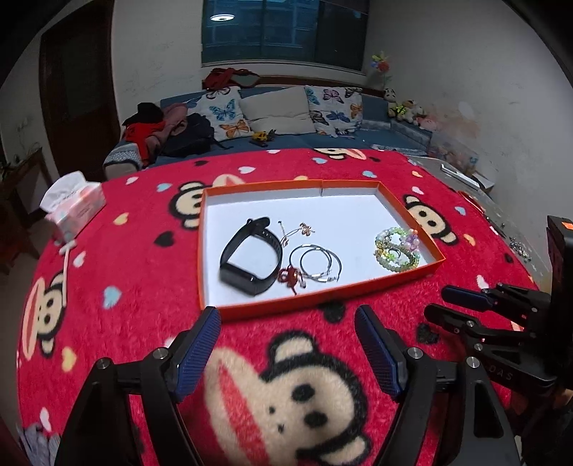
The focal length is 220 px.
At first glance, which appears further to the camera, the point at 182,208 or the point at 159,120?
the point at 159,120

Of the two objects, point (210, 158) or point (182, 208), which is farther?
point (210, 158)

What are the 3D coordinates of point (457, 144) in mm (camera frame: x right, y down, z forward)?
(1540, -940, 1363)

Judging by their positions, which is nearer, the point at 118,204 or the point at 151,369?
the point at 151,369

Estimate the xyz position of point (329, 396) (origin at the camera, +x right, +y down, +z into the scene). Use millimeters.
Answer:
(37, 127, 156)

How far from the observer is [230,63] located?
1.669 meters

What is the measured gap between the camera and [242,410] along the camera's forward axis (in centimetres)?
14.4

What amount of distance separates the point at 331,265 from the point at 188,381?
0.213 meters

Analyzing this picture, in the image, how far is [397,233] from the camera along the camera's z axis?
31.5 cm

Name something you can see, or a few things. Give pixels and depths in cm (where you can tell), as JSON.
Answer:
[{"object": "orange-rimmed white tray", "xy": [324, 299], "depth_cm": 21.1}, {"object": "thin gold chain", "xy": [295, 231]}, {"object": "small red charm", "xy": [290, 277], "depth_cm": 23.7}, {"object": "black wristband", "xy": [250, 257], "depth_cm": 25.7}, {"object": "tissue pack", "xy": [73, 208]}]

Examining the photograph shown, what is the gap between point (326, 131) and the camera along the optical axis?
166.6cm

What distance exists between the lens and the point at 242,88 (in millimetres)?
1454

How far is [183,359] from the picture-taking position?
0.239ft

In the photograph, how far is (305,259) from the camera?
0.262m

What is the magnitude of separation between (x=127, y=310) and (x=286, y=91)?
191.2 centimetres

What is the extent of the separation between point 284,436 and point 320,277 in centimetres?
17.1

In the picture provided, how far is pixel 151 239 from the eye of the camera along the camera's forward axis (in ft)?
0.884

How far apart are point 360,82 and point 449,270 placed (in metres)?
3.146
